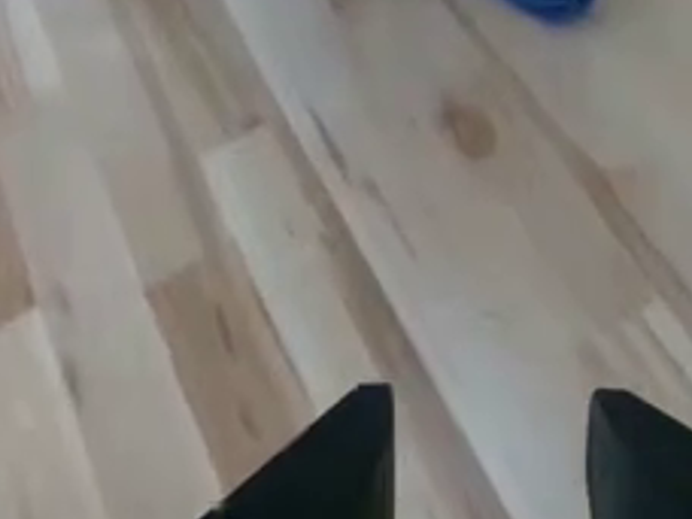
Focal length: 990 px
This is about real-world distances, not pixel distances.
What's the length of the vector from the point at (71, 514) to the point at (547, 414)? 18.7 centimeters
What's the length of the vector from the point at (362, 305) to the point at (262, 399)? 5.4 centimeters
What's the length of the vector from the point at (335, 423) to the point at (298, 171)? 34.9 centimeters
